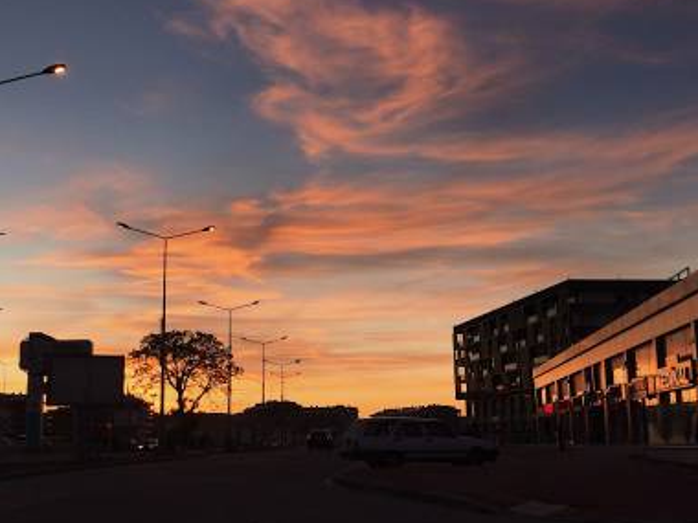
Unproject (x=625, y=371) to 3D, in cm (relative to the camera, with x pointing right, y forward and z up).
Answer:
(1971, 8010, -786)

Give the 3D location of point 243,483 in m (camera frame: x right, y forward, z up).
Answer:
(-3.00, 31.62, -6.31)

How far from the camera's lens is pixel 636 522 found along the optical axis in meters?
16.5

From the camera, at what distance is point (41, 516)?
1911 cm

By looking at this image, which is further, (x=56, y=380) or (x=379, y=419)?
(x=56, y=380)

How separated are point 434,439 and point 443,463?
4072 millimetres

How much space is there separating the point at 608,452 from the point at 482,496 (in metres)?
33.0

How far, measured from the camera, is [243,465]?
5055cm

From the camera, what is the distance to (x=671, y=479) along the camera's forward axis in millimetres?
25673

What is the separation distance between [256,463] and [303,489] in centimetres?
2542

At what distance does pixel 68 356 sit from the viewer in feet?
250

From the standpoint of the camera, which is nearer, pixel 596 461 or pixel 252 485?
pixel 252 485

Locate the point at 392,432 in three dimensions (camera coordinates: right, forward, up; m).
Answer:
(1.61, 41.76, -6.39)

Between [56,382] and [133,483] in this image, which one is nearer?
[133,483]

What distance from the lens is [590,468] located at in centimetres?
3238

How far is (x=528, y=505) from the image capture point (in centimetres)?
2015

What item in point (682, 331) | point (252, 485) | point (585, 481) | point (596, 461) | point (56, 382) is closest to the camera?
point (585, 481)

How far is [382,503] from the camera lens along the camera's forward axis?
2263 cm

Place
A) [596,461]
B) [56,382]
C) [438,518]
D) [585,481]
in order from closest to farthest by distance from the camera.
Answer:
[438,518] → [585,481] → [596,461] → [56,382]

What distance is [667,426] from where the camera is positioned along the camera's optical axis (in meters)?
38.2

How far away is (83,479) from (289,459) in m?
25.4

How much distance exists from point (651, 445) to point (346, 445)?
37.4 feet

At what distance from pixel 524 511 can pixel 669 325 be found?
48.2m
